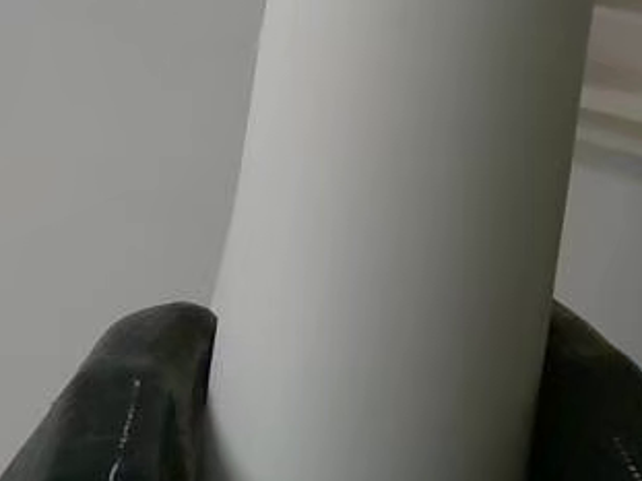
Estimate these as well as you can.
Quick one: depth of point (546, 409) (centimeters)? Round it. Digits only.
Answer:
8
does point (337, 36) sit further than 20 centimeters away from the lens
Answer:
No.
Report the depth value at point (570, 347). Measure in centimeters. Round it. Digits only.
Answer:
8
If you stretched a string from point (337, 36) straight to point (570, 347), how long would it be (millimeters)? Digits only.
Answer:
36
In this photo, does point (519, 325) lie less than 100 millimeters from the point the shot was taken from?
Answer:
Yes.
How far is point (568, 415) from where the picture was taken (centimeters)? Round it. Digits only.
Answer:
7
